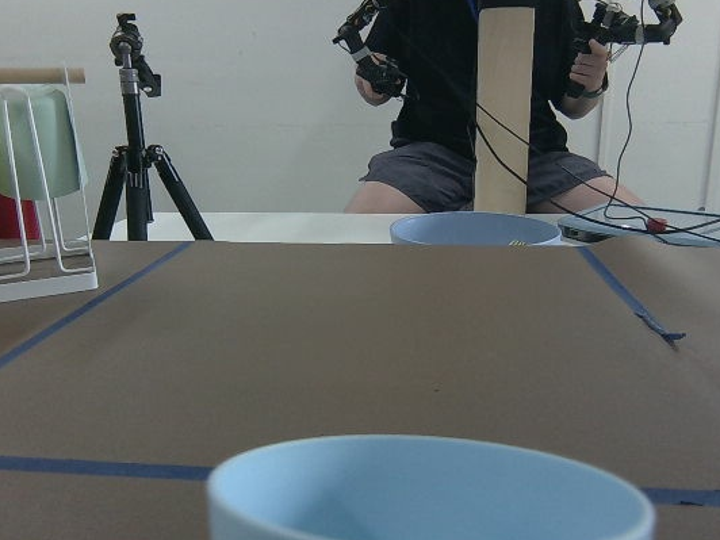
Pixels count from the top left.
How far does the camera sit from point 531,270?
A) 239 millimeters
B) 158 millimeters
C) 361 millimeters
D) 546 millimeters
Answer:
D
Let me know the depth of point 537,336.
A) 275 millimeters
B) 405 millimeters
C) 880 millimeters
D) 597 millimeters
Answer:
B
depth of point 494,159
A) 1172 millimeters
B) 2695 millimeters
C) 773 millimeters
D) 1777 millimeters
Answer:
A
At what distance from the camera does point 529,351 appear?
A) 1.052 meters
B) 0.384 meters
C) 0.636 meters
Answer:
B
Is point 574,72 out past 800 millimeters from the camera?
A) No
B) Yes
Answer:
B
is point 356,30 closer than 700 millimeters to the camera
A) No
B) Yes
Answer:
A
